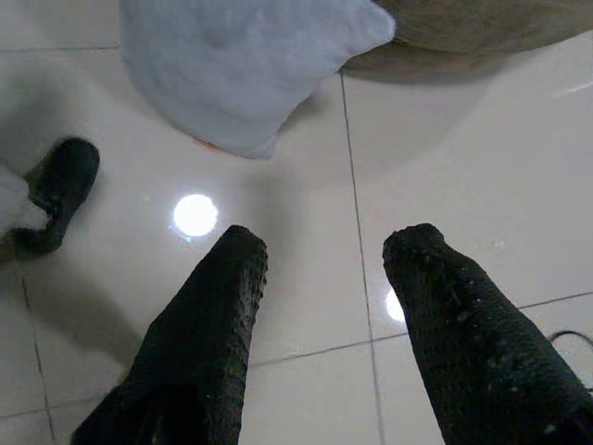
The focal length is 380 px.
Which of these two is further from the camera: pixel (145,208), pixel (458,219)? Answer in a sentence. Of pixel (145,208) and pixel (458,219), the one with the larger depth is pixel (458,219).
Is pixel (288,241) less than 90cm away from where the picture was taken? yes
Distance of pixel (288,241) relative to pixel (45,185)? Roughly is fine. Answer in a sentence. The Euclidean distance from pixel (45,185) to pixel (288,241) measures 41cm.
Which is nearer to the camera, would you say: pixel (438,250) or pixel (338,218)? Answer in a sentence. When pixel (438,250) and pixel (338,218) are compared by distance to the camera, the closer is pixel (438,250).
